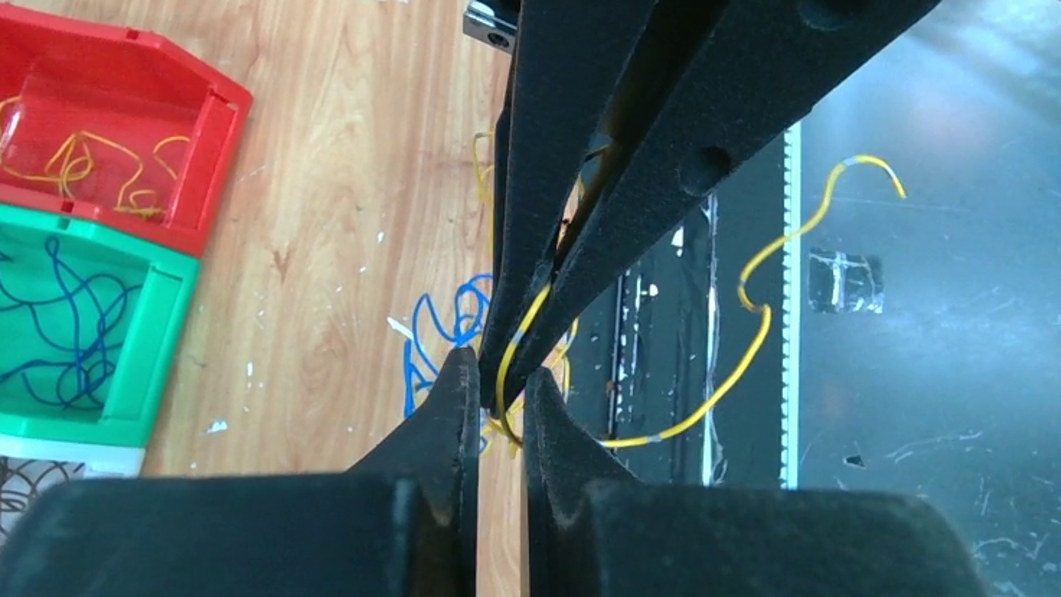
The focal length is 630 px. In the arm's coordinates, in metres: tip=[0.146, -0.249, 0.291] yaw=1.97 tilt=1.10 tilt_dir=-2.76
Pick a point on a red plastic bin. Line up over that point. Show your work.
Red plastic bin: pixel (61, 116)
Where the gripper would land: (490, 415)
Error right in the picture ≈ -0.311 m
Error up in the picture ≈ 0.200 m
Picture right, in the arm's axes = (cos(yaw), sin(yaw)) = (cos(1.97), sin(1.97)) = (-0.389, 0.921)
Picture up, in the arm's axes = (-sin(yaw), cos(yaw)) = (-0.921, -0.389)
Move = error right × picture right + error up × picture up = -0.311 × (-0.389, 0.921) + 0.200 × (-0.921, -0.389) = (-0.063, -0.364) m
Target = tip + move = (0.146, -0.249) + (-0.063, -0.364) = (0.083, -0.613) m
Distance to move = √((-0.063)² + (-0.364)²) = 0.369 m
Lined up to begin with (within 0.02 m)? 0.369 ≥ 0.02, so no
